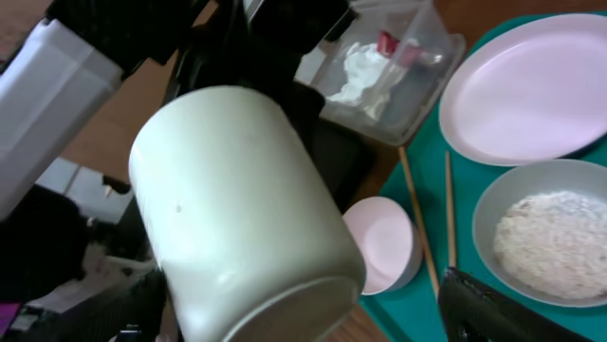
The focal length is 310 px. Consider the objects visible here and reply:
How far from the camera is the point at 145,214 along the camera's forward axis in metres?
0.11

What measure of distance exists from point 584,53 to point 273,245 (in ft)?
1.35

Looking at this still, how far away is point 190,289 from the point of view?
87 mm

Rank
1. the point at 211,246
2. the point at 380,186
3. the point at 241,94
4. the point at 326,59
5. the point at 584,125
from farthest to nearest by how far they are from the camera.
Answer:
the point at 326,59 > the point at 380,186 > the point at 584,125 > the point at 241,94 > the point at 211,246

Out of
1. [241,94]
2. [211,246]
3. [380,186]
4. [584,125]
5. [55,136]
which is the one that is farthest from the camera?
[380,186]

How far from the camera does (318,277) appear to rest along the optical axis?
0.284 feet

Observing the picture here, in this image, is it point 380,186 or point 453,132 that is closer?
point 453,132

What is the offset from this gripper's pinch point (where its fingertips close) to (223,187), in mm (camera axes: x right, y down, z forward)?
(-24, -29, 1)

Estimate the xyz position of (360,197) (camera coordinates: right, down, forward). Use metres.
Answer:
(0.094, 0.043, 0.480)

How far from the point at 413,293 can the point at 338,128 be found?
31.1 centimetres

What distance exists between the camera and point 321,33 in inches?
6.76

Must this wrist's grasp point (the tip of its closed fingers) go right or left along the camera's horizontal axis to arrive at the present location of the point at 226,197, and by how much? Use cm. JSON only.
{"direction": "left", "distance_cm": 2.3}

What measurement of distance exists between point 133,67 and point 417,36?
0.34 metres

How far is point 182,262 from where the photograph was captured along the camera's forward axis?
0.296 feet

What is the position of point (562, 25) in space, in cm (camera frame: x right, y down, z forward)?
(29.1, -16.0, 33.8)

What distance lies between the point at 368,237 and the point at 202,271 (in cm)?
36.3

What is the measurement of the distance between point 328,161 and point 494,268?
1.096 ft

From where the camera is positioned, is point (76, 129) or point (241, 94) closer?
point (241, 94)

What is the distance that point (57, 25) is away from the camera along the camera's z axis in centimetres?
19.0

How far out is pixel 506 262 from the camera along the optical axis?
0.28 m

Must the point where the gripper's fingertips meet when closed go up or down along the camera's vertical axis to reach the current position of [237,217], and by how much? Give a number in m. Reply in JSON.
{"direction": "up", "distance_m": 0.021}

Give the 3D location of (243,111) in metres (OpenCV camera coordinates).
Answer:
(-0.022, -0.022, 0.116)

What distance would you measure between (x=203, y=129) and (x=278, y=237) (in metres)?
0.05

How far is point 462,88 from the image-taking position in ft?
1.34

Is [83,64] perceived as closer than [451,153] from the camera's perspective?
Yes

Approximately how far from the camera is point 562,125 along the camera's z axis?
30.9 centimetres

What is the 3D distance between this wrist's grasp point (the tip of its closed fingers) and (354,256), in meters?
0.02
